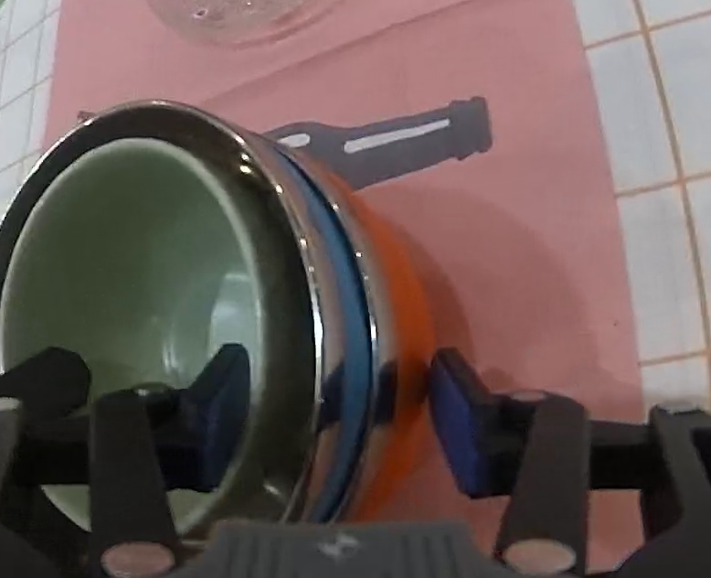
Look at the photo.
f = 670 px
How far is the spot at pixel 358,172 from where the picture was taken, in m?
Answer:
Roughly 0.239 m
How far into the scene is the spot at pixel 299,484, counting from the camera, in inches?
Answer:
Roughly 5.1 in
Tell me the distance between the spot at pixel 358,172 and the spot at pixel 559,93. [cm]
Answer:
Roughly 7.6 cm
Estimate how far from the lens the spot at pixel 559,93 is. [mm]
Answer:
Roughly 201 mm
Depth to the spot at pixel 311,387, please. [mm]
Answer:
Roughly 128 mm
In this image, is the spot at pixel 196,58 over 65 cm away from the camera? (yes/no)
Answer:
No
